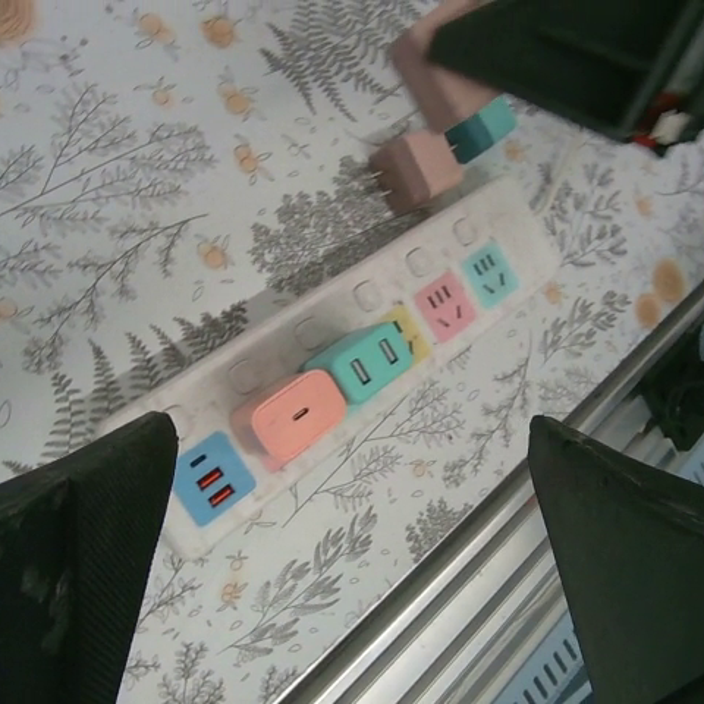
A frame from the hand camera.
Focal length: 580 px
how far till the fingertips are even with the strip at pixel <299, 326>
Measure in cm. 12.4 centimetres
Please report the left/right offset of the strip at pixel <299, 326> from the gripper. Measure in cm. left: 2.7 centimetres
